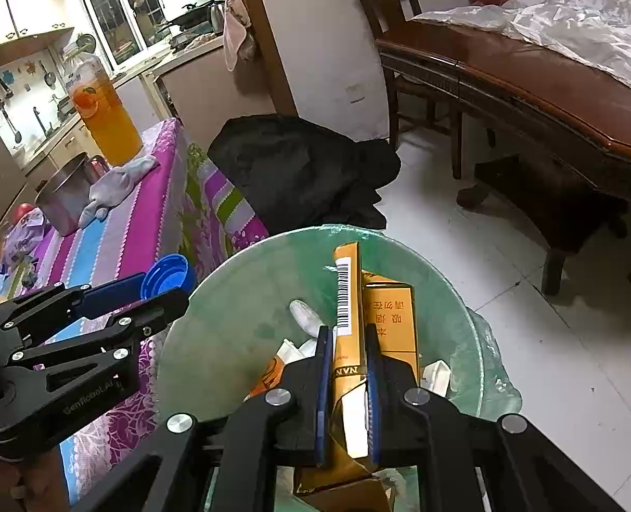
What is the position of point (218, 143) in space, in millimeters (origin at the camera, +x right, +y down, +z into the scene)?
(-488, -551, 1468)

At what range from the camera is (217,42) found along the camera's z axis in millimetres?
1288

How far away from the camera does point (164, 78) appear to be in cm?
131.4

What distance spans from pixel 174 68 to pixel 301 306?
5.151ft

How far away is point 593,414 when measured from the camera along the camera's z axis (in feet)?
1.824

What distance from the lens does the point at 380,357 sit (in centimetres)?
9.2

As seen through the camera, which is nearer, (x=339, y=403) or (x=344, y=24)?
(x=339, y=403)

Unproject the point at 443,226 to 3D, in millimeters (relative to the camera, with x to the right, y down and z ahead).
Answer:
(493, -113, 1158)

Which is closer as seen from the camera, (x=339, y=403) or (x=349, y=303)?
(x=339, y=403)

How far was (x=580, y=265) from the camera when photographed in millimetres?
840

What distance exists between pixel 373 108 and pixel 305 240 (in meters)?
1.500

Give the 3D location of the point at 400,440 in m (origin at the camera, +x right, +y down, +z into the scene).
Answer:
(0.018, 0.042, 0.062)

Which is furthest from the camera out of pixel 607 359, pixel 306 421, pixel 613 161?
pixel 607 359

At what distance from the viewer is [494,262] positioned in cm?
98.6

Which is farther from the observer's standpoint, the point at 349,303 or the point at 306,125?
the point at 306,125

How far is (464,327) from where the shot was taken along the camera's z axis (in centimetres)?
19.0

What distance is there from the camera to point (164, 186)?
1.443 ft

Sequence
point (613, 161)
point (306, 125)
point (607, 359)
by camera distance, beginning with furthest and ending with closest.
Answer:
point (306, 125) → point (607, 359) → point (613, 161)

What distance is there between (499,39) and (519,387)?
0.903m

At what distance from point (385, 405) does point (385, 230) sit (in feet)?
3.962

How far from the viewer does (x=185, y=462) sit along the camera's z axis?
2.09 inches

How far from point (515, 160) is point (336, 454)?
1226 mm

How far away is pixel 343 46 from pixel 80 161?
4.134ft
